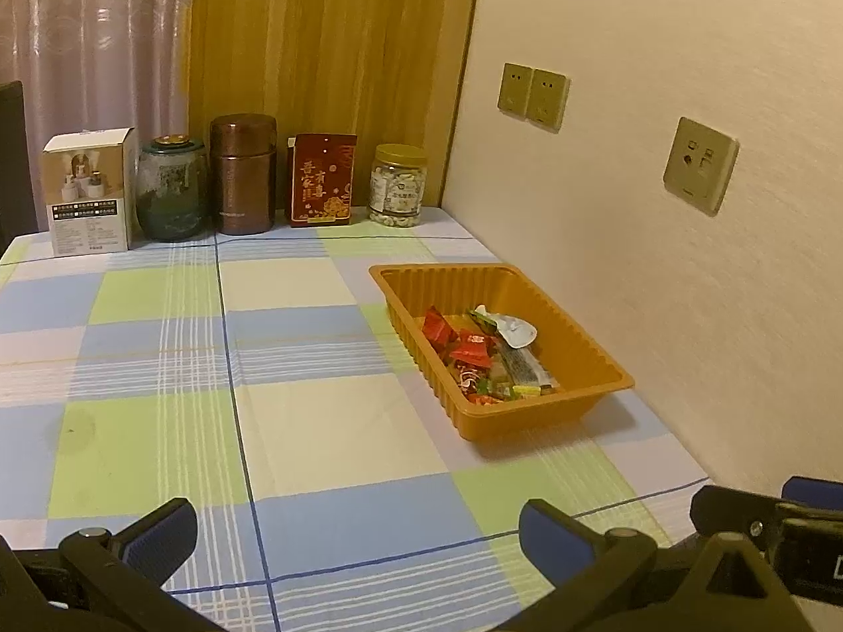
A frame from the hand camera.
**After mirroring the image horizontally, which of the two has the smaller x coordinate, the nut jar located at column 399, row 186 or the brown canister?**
The nut jar

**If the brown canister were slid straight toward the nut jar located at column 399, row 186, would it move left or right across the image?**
Right

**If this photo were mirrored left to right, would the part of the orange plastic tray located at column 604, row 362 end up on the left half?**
Yes

